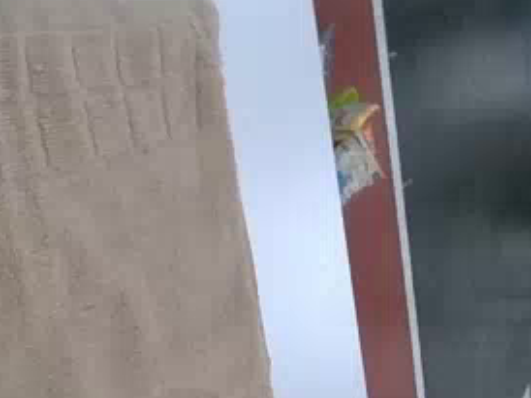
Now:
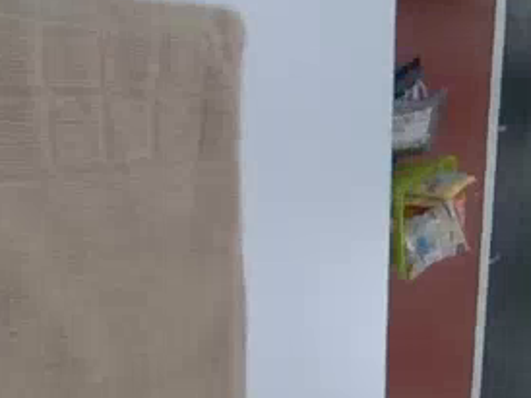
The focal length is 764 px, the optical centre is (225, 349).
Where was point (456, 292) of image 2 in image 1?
[378, 219]
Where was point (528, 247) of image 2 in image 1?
[435, 166]
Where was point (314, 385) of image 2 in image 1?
[295, 304]
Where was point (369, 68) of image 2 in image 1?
out of view
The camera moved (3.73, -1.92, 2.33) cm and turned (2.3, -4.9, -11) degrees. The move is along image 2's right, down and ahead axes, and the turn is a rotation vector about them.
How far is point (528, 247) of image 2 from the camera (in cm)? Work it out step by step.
Match in image 1: (435, 166)
Lens distortion: small
With the camera's turn undone = (435, 166) rotated by (-2.3, 4.9, 11) degrees = (534, 244)
Parallax in x = 534 - 528 = 6 px, too small to triangulate
Depth by eye ≈ 343.9 cm
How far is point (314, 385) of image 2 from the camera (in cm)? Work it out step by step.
Match in image 1: (295, 304)
Lens distortion: small
With the camera's turn undone = (295, 304) rotated by (-2.3, 4.9, 11) degrees = (366, 355)
Parallax in x = 366 - 314 = 52 px
Pixels from centre = 366 - 225 = 141 px
Depth = (focal length · move right - pixels from centre · move ahead) / parallax = (764 · 3.73 - 141 · 2.33) / 52 = (2849.72 - 328.53) / 52 = 2521.19 / 52 = 48.5 cm
